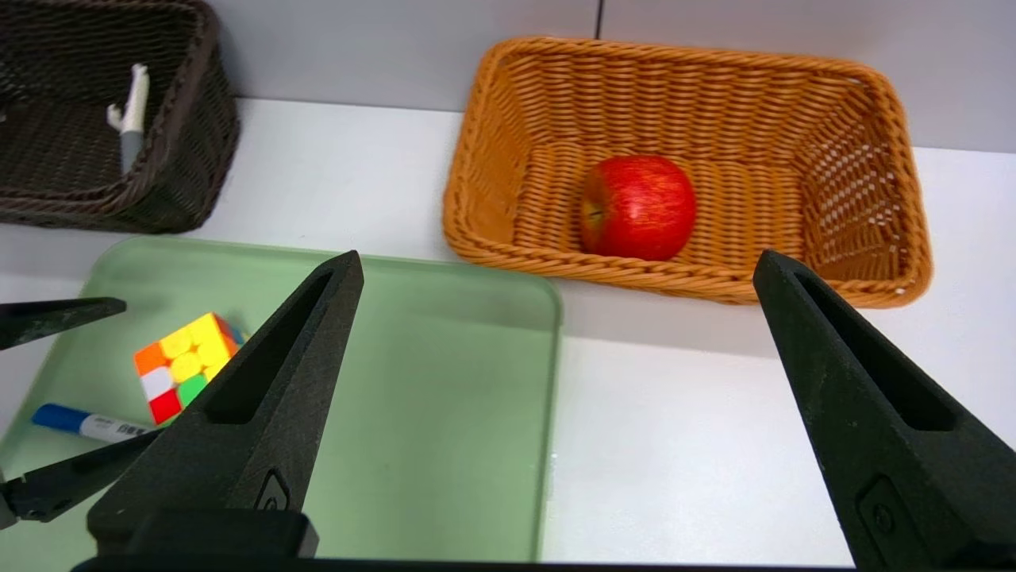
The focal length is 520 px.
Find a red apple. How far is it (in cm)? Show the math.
Location: (637, 206)
Endpoints: (581, 200), (696, 213)
Span in pixels = sqrt((696 - 581)^2 + (213 - 200)^2) = 116 px
Actual span ≈ 7.7 cm
Distance from the camera = focal length * actual span / span in pixels = 520 * 7.7 / 116 = 34.5 cm
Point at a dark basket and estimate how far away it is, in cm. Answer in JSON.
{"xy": [183, 158], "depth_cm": 38.6}
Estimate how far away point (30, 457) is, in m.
0.363
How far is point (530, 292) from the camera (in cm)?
40.0
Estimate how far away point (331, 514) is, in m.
0.338
